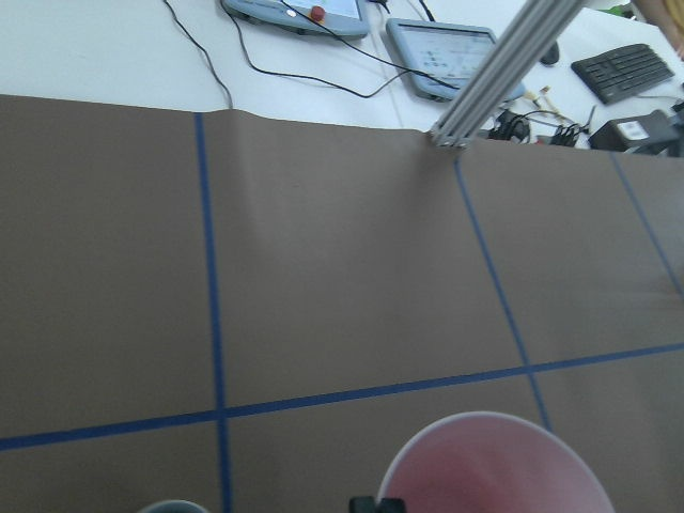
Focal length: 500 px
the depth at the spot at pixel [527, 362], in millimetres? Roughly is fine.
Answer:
659
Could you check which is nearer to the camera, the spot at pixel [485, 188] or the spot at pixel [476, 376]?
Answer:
spot at pixel [476, 376]
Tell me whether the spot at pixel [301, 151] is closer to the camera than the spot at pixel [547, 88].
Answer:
Yes
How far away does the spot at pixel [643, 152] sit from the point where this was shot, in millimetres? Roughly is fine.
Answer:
1148
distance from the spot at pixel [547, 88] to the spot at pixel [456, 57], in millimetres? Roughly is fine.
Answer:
282
